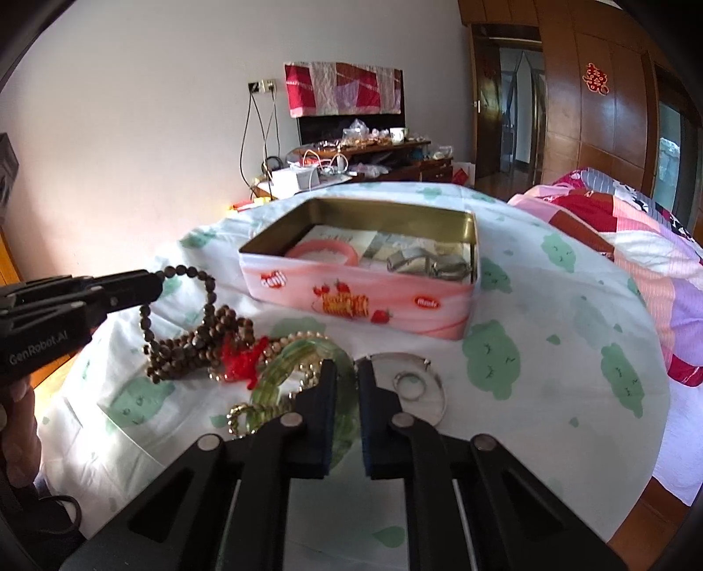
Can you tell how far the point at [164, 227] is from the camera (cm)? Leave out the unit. 124
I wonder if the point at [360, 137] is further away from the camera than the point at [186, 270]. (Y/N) Y
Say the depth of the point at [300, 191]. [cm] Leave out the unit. 115
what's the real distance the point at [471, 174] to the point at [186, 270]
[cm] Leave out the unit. 300
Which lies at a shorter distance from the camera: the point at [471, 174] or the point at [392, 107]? point at [392, 107]
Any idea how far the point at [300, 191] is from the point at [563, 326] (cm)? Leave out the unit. 117
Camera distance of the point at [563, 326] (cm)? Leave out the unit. 17
